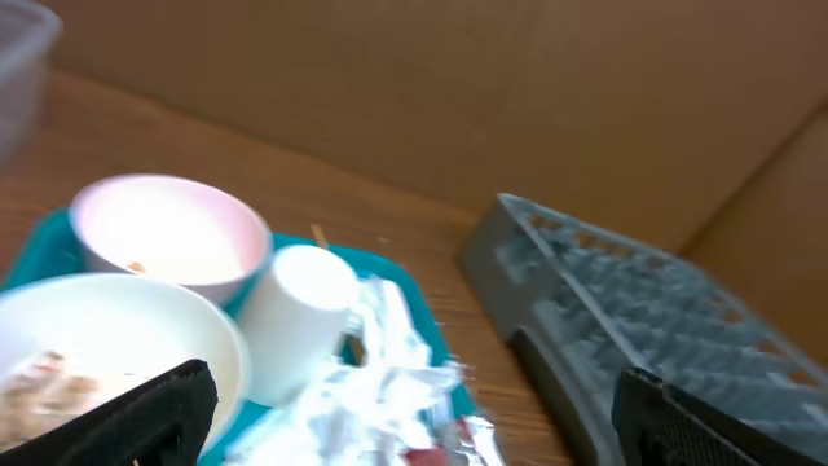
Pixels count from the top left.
side offset the white bowl seen at (124, 322) - left: 162 millimeters
Euclidean distance to the teal tray seen at (49, 258) from fingertips - 289 millimeters
distance camera to the white bowl seen at (124, 322) - 233 millimeters
